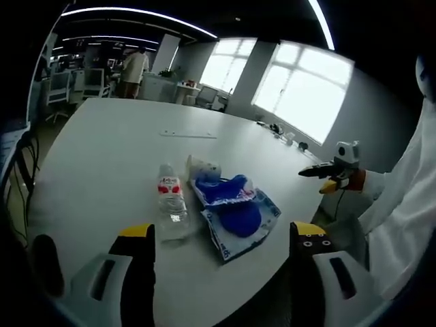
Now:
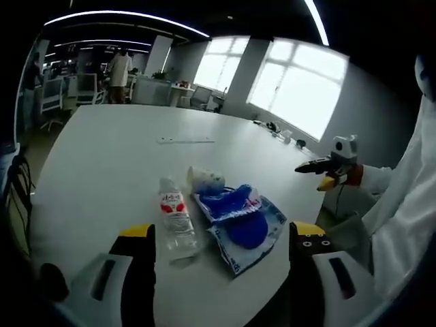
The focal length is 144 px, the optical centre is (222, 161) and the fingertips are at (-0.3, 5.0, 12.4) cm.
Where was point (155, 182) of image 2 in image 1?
[155, 168]
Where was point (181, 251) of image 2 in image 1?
[174, 231]
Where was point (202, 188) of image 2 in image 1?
[199, 175]
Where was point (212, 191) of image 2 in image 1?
[208, 179]
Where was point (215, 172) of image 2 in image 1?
[212, 162]
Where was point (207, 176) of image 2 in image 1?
[205, 164]
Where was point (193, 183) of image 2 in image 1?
[191, 170]
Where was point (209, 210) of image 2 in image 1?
[203, 195]
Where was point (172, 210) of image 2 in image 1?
[168, 191]
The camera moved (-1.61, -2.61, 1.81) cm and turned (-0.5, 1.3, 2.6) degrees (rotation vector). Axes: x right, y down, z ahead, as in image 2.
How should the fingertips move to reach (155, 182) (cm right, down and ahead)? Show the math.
Same point in image 1: (155, 168)
Lens distortion: small
Without the rotation = (155, 168) rotated by (0.5, -1.3, -2.6) degrees = (151, 170)
Disparity in y = 170 − 182 = -12 px
Pixels from centre = 170 − 161 = 9 px
Depth = (focal length × move down − pixels from centre × move ahead) ÷ disparity = (144 × (-2.61) − 9 × 1.81) ÷ (-12) = (-375.84 − 16.29) ÷ (-12) = -392.13 ÷ (-12) = 32.7 cm
Right of the camera ≈ -16.6 cm
Down from the camera ≈ 5.0 cm
Offset = (right, down, depth) − fingertips = (-16.6, 5.0, 32.7) − (-0.3, 5.0, 12.4) = (-16.3, 0.0, 20.3) cm
Between the fingers? no
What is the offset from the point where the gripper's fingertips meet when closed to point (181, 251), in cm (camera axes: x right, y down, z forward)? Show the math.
Same point in image 1: (174, 231)
Lens distortion: too large to triangulate
Estimated depth ≈ 20.5 cm
Right of the camera ≈ -7.0 cm
Down from the camera ≈ 15.4 cm
Offset = (right, down, depth) − fingertips = (-7.0, 15.4, 20.5) − (-0.3, 5.0, 12.4) = (-6.7, 10.4, 8.1) cm
Between the fingers? no
